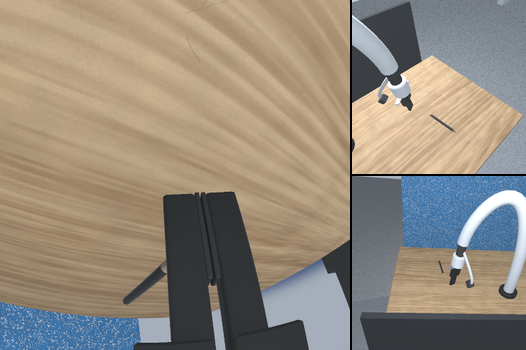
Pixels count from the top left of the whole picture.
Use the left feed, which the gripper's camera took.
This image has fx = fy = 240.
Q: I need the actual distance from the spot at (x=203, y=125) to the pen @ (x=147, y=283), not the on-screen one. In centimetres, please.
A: Best guess: 15.7 centimetres.
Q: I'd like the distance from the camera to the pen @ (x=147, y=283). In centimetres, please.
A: The pen @ (x=147, y=283) sits about 18.9 centimetres away.
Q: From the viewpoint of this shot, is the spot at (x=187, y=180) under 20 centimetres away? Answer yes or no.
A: Yes
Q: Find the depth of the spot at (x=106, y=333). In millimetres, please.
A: Close to 563 millimetres.
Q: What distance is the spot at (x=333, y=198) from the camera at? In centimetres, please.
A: Close to 15.3 centimetres.
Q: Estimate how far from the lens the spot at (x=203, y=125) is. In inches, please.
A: Around 3.4 inches.
